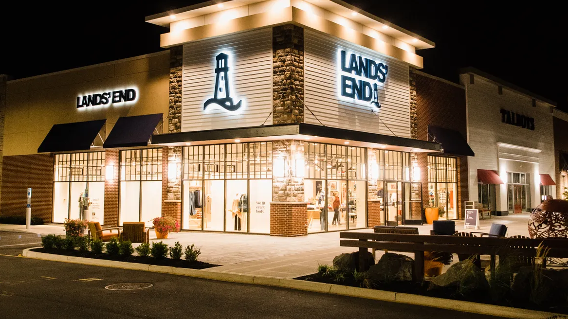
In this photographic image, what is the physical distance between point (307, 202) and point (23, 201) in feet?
62.2

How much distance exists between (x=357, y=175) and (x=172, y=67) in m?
10.0

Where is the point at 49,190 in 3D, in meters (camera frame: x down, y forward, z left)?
(1.81, 29.04, 13.51)

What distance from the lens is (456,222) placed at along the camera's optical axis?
29113 millimetres

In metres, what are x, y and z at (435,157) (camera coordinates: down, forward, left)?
(-0.13, 29.94, -8.97)

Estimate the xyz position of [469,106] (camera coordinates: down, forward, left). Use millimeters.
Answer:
(-3459, 32816, -12066)

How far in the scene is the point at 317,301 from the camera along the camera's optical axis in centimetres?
880

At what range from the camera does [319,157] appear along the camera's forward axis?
21551 millimetres

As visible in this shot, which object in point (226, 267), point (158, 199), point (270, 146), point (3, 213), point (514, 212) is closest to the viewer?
point (226, 267)

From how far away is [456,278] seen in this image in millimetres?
8856

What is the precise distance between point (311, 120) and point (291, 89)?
1.58 metres

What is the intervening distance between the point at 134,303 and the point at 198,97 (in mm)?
15120

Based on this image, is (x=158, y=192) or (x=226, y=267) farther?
(x=158, y=192)

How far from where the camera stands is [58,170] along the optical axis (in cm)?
2906

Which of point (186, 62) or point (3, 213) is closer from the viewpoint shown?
point (186, 62)

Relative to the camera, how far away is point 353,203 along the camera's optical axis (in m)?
23.5

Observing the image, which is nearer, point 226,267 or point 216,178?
point 226,267

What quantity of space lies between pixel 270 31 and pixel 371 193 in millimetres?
9179

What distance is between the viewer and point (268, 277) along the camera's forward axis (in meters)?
10.6

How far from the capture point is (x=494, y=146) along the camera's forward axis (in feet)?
116

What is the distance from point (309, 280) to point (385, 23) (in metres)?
16.7

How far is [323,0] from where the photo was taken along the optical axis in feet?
68.1

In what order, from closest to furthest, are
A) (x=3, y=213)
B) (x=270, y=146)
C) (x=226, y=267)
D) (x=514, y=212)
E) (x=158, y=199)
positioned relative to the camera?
(x=226, y=267), (x=270, y=146), (x=158, y=199), (x=3, y=213), (x=514, y=212)
